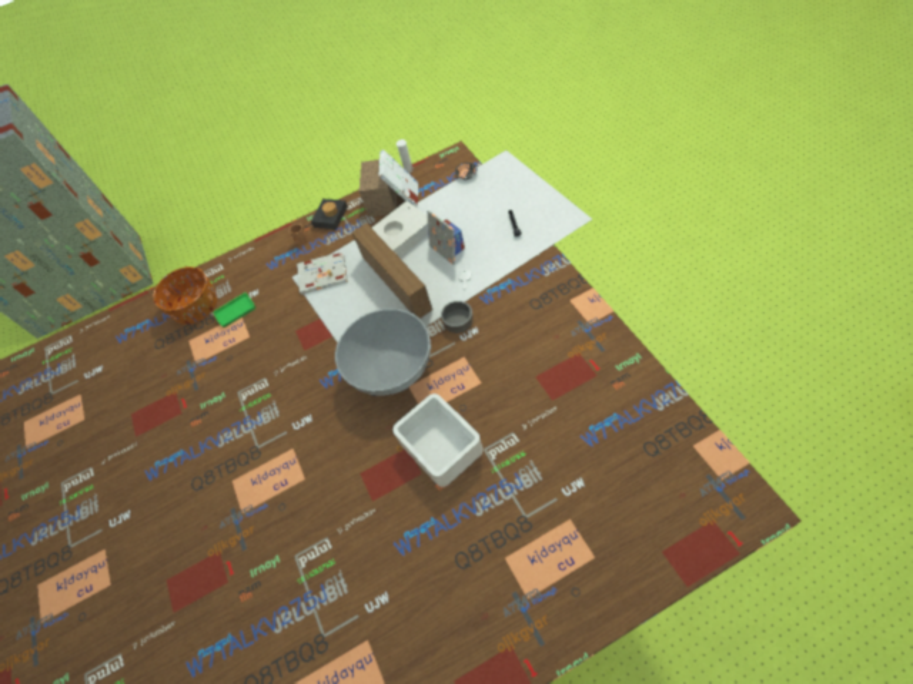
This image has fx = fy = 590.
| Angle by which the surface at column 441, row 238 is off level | 80° |
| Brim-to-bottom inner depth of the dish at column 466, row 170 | 10 mm |
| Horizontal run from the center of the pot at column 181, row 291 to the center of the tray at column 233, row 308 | 107 mm |
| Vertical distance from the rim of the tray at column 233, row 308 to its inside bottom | 8 mm |
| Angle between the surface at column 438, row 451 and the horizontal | 0° |
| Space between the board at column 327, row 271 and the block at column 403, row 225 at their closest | 68 mm |
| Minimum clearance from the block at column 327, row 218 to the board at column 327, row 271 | 82 mm |
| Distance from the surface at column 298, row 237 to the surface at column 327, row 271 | 132 mm |
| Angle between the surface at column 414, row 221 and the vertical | 89° |
